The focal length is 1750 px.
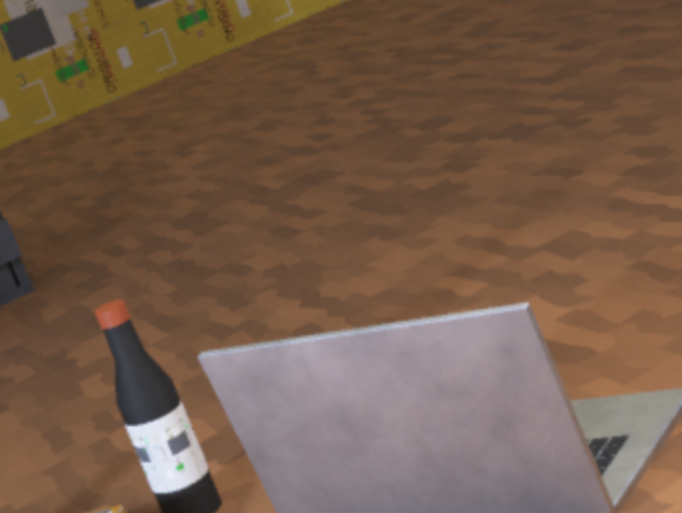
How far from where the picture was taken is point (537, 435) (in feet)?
4.612

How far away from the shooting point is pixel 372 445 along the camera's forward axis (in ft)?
4.882

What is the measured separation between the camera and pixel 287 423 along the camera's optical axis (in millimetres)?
1517

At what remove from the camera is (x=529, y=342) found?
1.361m

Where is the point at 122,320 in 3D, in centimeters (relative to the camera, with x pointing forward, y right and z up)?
(167.9, -21.1, -6.1)

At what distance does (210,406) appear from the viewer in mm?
2037

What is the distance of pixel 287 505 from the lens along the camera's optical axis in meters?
1.572

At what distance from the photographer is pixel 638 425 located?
1.551 meters

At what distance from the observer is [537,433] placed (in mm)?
1405

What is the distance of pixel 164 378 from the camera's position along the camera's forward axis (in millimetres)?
1698
